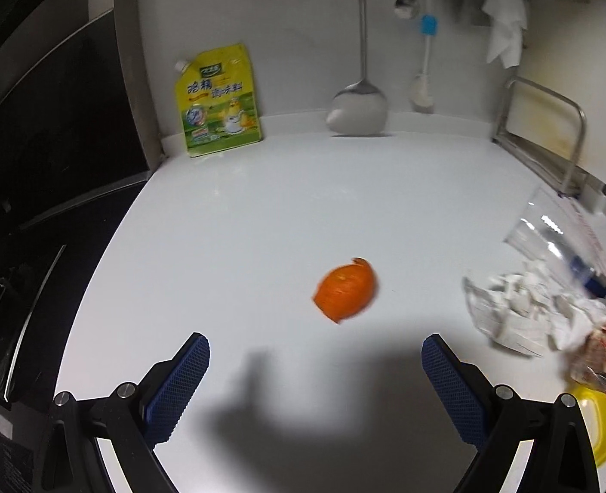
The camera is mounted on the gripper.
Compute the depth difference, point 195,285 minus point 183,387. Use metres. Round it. 0.12
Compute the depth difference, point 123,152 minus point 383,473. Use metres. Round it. 0.24
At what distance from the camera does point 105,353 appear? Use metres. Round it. 0.15
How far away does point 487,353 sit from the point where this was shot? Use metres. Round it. 0.14
